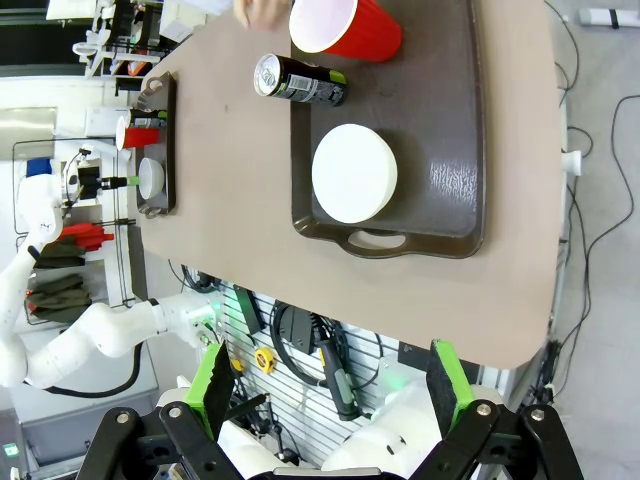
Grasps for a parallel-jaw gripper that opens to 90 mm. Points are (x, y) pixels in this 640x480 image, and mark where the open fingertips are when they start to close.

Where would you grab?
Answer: [[278, 105], [293, 50]]

